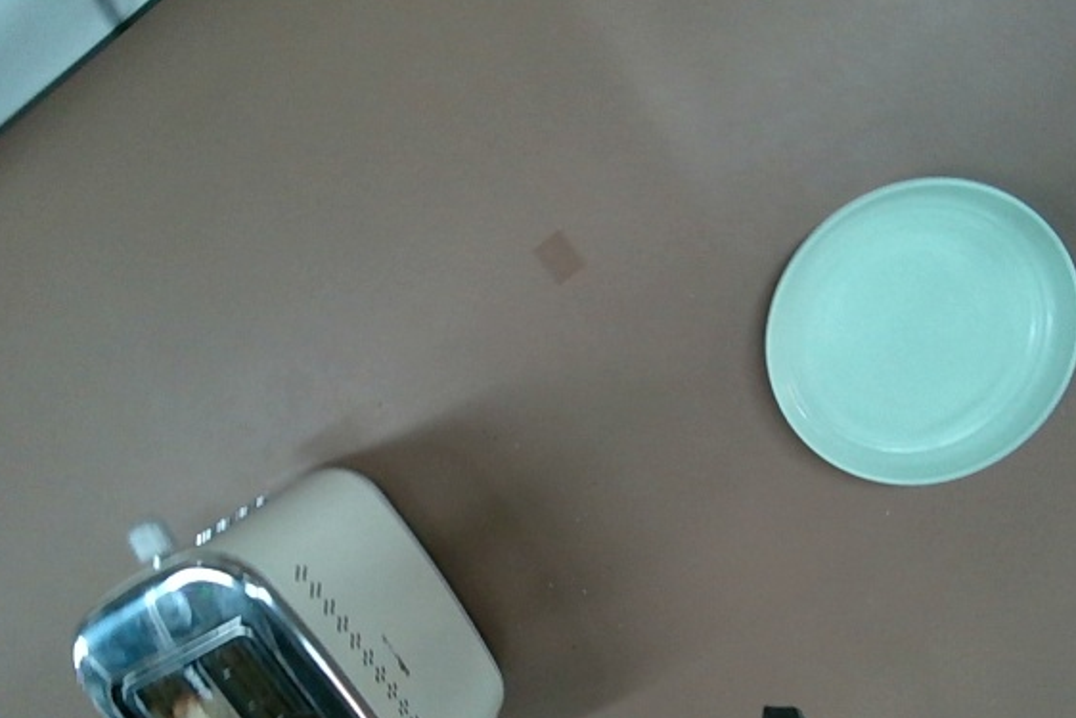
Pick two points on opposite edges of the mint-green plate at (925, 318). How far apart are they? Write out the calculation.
Real size ≈ 20.2 cm
Edge pixels: (924, 179), (924, 483)
Size in the image = 483 - 179 = 304 px
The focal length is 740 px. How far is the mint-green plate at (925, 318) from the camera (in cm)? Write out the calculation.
Depth = focal length * real size / size in the image = 740 * 20.2 / 304 = 49.2 cm
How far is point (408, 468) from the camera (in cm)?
57.6
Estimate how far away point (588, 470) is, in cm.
56.0
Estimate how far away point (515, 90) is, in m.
0.49
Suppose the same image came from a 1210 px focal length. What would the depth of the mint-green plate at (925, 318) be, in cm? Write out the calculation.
Depth = focal length * real size / size in the image = 1210 * 20.2 / 304 = 80.4 cm
